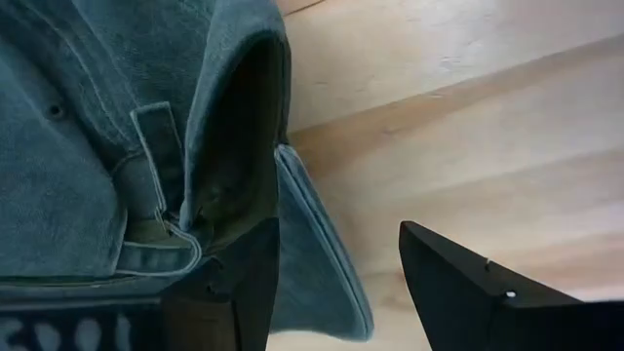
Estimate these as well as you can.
Measured from the fingertips in the gripper frame, the blue denim hat located at (146,82) lies 7.8 cm left, 4.9 cm up and 3.6 cm forward.
